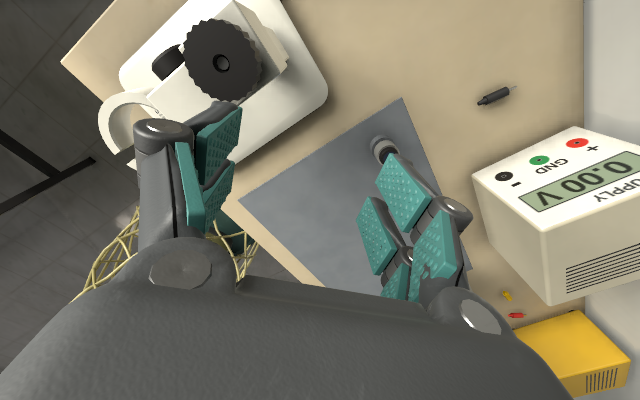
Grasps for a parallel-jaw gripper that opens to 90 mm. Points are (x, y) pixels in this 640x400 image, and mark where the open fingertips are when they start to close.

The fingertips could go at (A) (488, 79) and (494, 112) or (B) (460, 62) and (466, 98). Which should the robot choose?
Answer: A

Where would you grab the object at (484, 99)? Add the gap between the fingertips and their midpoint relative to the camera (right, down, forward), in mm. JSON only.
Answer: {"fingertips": [[492, 82], [497, 104]], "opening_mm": 35, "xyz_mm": [249, -151, 339]}

